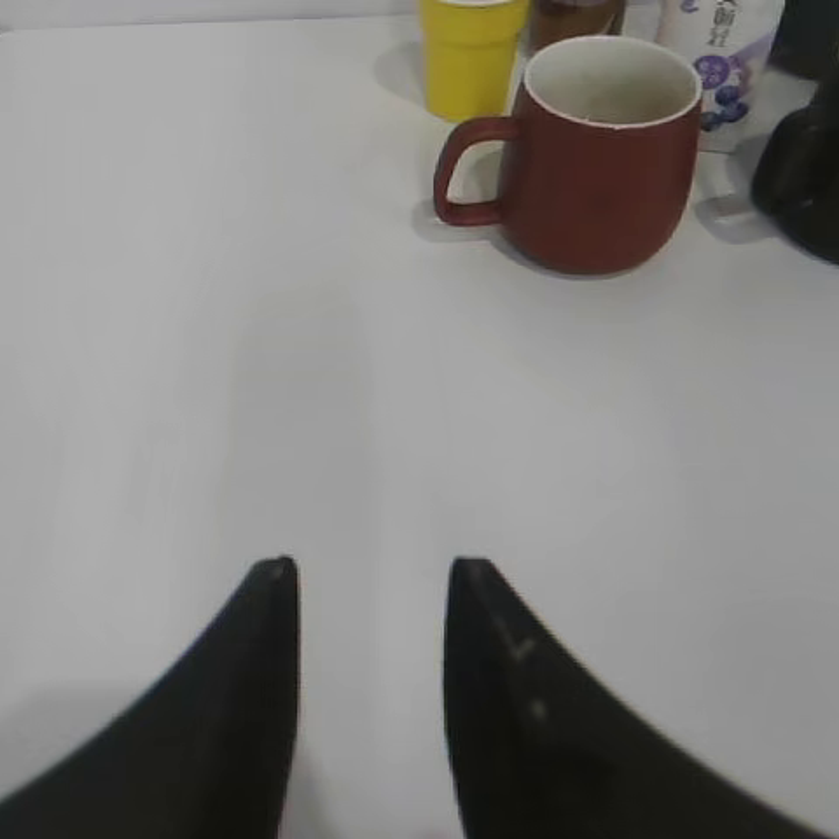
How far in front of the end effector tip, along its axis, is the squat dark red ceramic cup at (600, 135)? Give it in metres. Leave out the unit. 0.28
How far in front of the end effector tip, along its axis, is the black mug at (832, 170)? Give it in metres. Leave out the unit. 0.30
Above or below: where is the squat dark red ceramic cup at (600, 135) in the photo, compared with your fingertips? Above.
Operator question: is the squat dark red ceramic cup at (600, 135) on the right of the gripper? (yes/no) Yes.
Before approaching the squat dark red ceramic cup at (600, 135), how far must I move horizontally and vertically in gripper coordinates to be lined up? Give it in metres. 0.10 right; 0.05 up
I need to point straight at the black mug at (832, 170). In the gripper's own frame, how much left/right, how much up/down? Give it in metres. 0.21 right; 0.03 up
